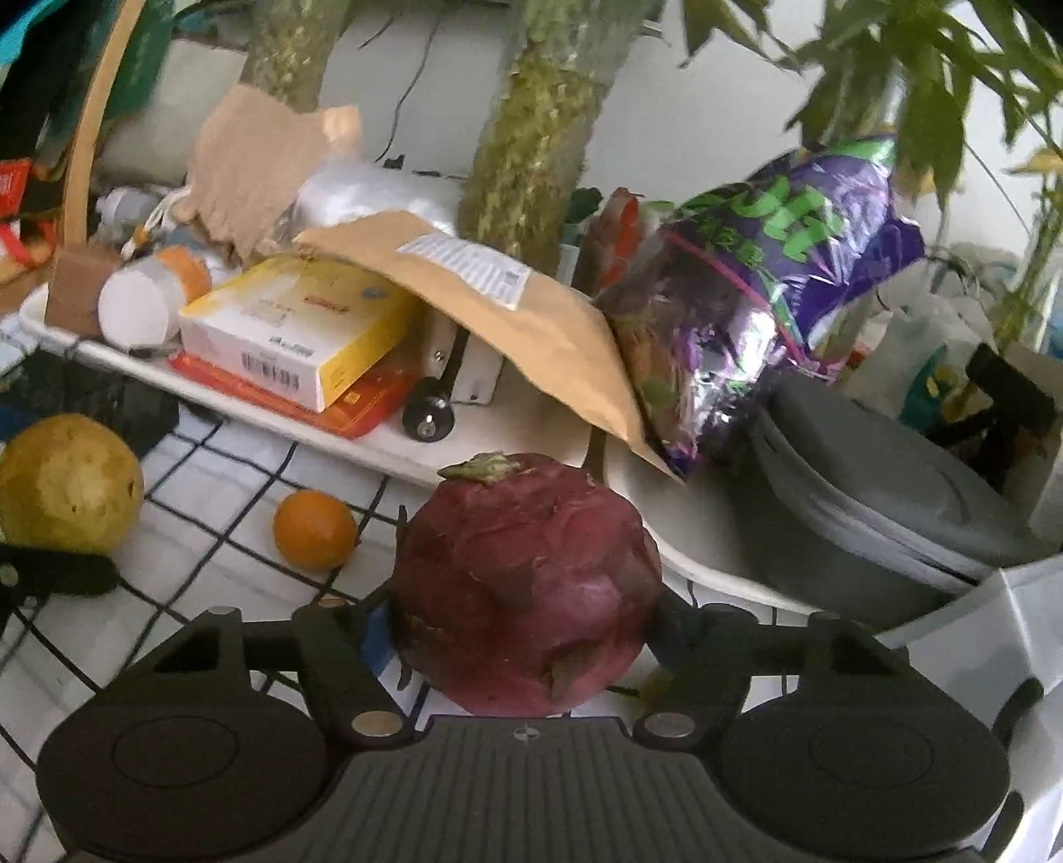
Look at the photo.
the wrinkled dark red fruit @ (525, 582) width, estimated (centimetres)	6.0
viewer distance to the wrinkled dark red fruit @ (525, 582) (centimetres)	9.6
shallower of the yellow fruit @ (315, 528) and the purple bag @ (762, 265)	yellow fruit
